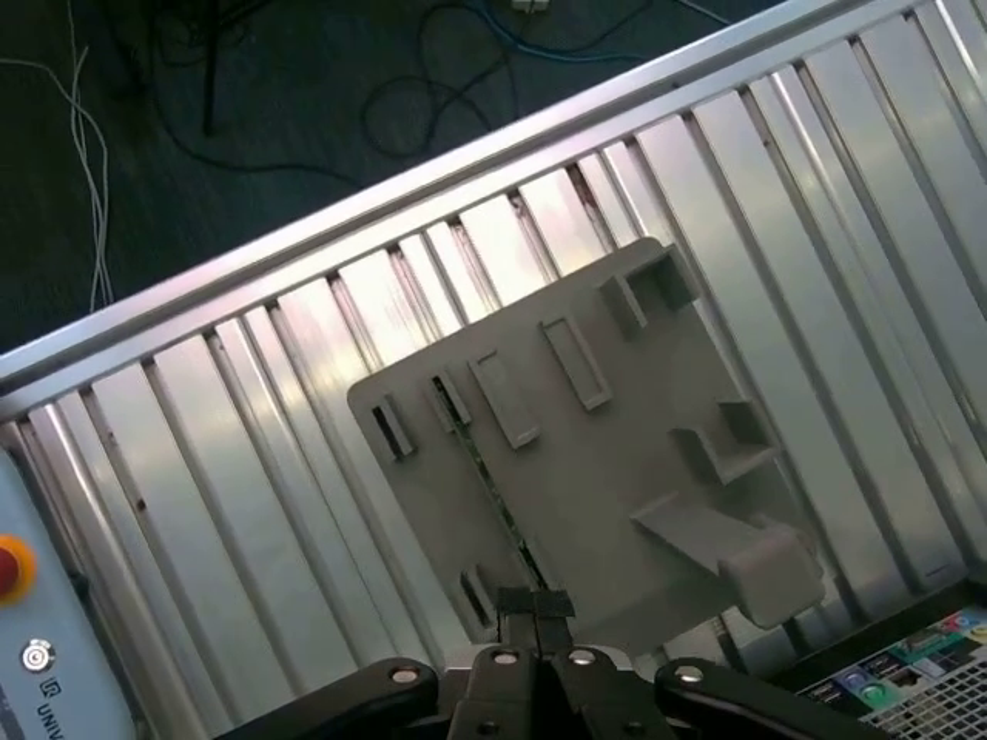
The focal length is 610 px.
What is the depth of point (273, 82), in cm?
118.5
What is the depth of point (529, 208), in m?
0.368
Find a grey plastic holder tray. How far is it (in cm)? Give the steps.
Location: (611, 427)
Endpoints: (504, 310), (671, 635)
Size in pixels = sqrt((671 - 504)^2 + (635 - 310)^2) = 365 px
True size: about 21.3 cm
Depth = focal length * true size / size in pixels = 610 * 21.3 / 365 = 35.6 cm
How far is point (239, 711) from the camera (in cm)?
35.0
